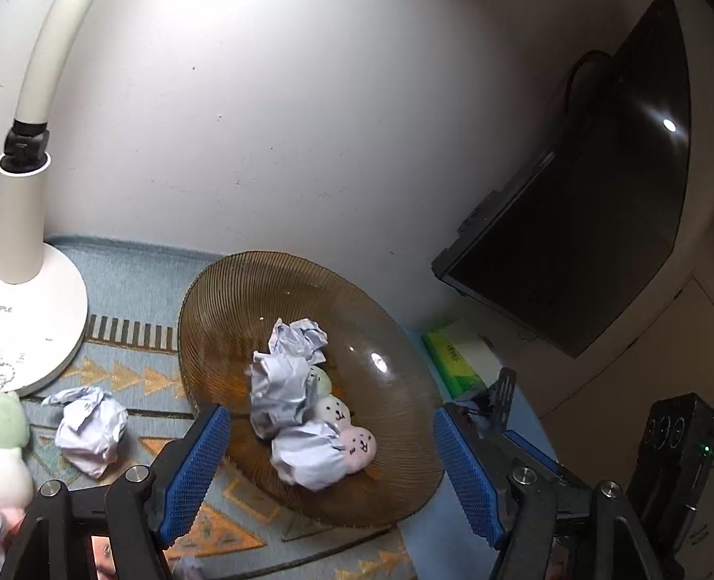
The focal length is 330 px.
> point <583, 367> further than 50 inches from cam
Yes.
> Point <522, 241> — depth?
The depth is 31.3 centimetres.
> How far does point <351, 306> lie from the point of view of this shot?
Depth: 37.2 centimetres.
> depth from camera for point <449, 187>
37.4 centimetres, roughly.
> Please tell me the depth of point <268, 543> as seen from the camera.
It's 17.8 centimetres away.
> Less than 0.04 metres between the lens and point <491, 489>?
No.
